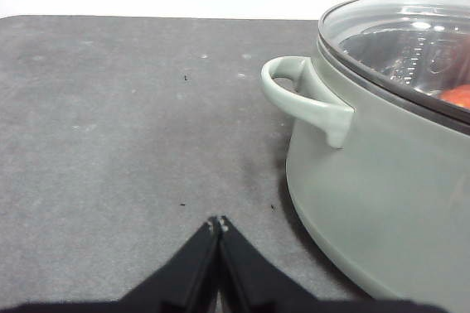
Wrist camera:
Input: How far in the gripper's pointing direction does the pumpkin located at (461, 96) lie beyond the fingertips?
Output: 0.147 metres
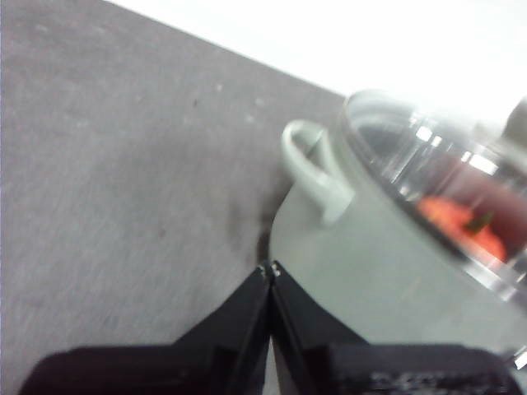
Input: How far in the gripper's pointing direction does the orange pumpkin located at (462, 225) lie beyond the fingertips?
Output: 0.160 metres
